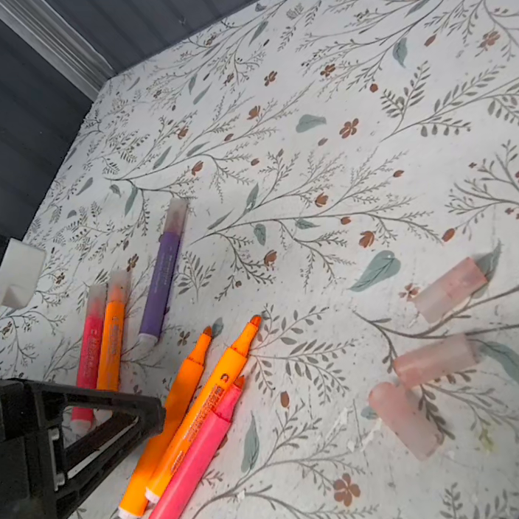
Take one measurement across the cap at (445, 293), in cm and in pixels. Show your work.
Actual size ≈ 3.5 cm
Opposite edges: (421, 313), (478, 267)
Size in the image = sqrt((478 - 421)^2 + (313 - 267)^2) = 73 px
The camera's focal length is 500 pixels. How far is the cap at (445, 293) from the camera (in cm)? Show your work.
Distance from the camera = focal length * actual size / size in the image = 500 * 3.5 / 73 = 24.0 cm
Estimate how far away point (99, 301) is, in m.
0.461
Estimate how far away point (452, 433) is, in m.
0.225
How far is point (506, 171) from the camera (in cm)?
27.4
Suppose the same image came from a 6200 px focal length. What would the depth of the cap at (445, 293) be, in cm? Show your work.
Distance from the camera = focal length * actual size / size in the image = 6200 * 3.5 / 73 = 297.3 cm
